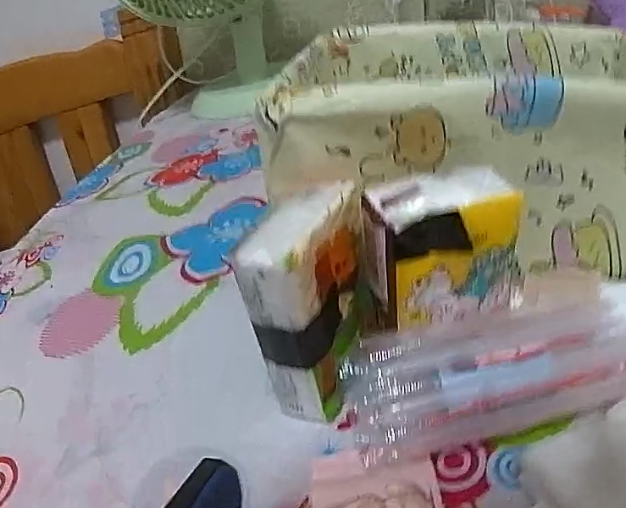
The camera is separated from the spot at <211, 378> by 21.7 centimetres.
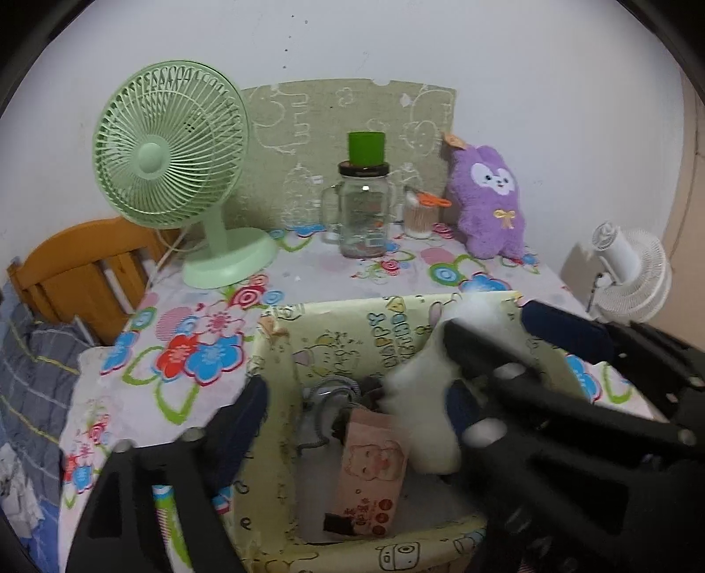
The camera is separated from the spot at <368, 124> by 39.5 centimetres.
